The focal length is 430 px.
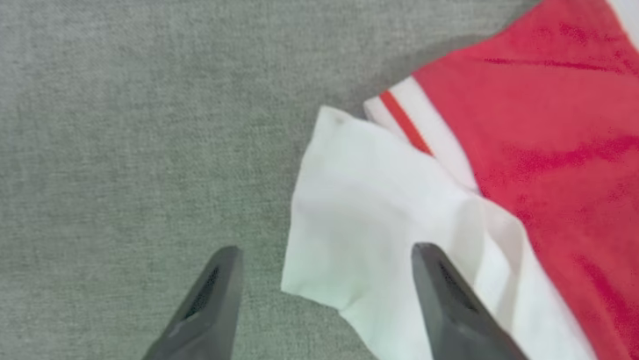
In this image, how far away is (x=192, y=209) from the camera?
0.452ft

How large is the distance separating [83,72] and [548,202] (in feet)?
0.486

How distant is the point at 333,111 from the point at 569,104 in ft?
0.227

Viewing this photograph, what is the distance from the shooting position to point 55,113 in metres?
0.138

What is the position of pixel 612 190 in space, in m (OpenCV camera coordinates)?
(0.088, 0.003, 0.125)

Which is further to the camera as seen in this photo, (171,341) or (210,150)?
(210,150)

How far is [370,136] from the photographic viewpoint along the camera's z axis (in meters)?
0.118

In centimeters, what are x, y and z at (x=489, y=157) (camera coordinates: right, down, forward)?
(4.9, -0.6, 12.2)

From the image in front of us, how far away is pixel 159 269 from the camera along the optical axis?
139 millimetres

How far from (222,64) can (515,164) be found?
0.093 metres

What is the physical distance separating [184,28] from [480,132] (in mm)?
95

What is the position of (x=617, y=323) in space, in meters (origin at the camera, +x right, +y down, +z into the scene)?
(0.088, 0.043, 0.122)

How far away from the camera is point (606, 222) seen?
12.4 cm

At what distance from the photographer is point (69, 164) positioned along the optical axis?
13.8 cm

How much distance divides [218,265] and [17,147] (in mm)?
92

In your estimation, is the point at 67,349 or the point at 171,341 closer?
the point at 171,341

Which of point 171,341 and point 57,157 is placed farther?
point 57,157

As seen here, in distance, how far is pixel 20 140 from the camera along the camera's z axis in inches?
5.45

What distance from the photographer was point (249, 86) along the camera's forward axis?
13.5 cm

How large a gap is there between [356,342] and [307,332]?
0.017m

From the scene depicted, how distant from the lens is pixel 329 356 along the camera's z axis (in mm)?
142
